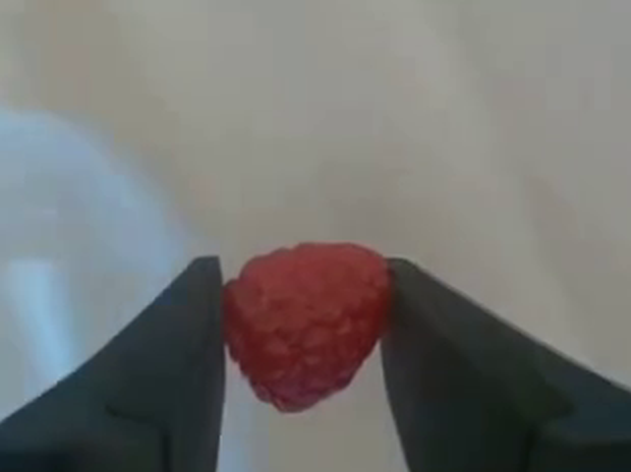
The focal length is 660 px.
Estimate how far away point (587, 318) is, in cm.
20.6
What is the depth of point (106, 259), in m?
0.229
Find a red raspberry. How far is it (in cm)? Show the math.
Location: (308, 322)
Edge pixels: (307, 245), (307, 407)
Apparent size = 407 - 245 = 162 px
True size ≈ 2.4 cm
Depth = focal length * true size / apparent size = 660 * 2.4 / 162 = 9.8 cm
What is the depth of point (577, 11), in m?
0.209
